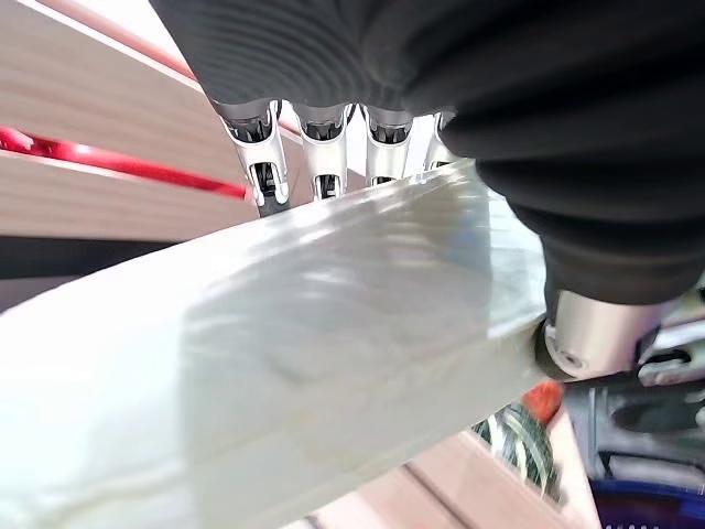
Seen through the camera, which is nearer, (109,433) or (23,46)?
(109,433)

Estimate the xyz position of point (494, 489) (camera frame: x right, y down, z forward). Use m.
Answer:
(0.125, 0.192, 0.324)

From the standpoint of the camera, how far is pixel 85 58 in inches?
7.41

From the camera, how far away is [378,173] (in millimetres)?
128

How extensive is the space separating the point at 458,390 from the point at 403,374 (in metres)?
0.021

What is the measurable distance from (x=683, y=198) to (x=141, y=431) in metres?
0.109

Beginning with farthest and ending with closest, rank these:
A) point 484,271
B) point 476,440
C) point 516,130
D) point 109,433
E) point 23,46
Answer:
1. point 476,440
2. point 23,46
3. point 484,271
4. point 109,433
5. point 516,130

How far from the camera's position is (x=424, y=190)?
0.392 feet

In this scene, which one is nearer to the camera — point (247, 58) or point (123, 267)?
point (247, 58)

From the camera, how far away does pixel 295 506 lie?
9.1cm

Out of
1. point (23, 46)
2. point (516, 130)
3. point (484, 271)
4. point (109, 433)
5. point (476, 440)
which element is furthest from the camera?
point (476, 440)

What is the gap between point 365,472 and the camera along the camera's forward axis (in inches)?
3.92

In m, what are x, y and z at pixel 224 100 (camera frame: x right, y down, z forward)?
(-0.034, -0.046, 0.087)

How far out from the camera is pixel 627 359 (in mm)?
76

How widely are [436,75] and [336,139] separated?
70mm

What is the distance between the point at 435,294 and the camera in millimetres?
105

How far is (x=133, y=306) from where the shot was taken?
0.085 meters

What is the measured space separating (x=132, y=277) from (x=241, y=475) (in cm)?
5.7

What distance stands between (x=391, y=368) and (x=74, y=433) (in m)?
0.077

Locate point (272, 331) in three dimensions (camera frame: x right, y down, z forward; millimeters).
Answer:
(-23, 12, 92)

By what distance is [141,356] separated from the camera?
8.4 centimetres

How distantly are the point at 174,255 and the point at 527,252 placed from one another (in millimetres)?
109

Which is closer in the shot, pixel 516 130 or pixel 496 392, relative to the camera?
pixel 516 130
